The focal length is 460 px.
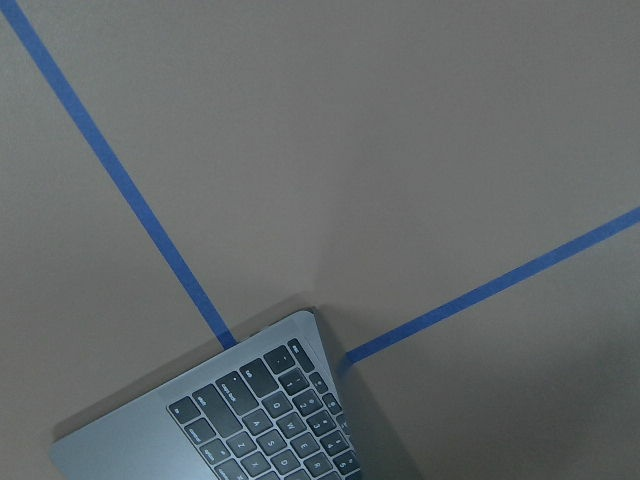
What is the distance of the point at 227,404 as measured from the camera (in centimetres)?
31.6

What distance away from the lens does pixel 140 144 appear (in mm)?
283

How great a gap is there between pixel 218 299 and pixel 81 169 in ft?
0.385

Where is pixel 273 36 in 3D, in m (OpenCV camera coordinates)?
(-0.027, -0.120, 0.270)

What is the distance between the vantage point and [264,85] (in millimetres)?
277

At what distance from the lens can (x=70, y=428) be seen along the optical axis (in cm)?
33.1

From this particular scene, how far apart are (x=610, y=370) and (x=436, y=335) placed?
13.5 cm

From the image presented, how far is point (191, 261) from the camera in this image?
30.3 cm

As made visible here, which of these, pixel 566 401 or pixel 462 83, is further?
pixel 566 401

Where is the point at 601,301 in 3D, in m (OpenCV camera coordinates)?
(0.196, 0.042, 0.323)

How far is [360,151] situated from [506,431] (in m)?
0.236

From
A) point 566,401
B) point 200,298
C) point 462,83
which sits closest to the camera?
point 462,83

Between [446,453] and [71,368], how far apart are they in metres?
0.278

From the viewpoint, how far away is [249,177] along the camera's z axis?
11.43 inches

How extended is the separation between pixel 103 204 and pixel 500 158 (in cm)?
25.2

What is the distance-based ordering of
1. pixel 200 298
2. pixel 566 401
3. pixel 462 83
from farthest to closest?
pixel 566 401, pixel 200 298, pixel 462 83

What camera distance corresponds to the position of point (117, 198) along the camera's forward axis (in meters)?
0.291

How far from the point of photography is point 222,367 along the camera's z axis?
311 millimetres

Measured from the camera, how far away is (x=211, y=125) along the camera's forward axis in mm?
282

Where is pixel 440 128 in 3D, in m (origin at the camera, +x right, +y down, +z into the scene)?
(0.075, -0.070, 0.287)

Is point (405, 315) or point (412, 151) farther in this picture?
point (405, 315)

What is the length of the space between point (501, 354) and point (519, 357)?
0.045 ft

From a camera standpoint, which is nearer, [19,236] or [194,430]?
[19,236]
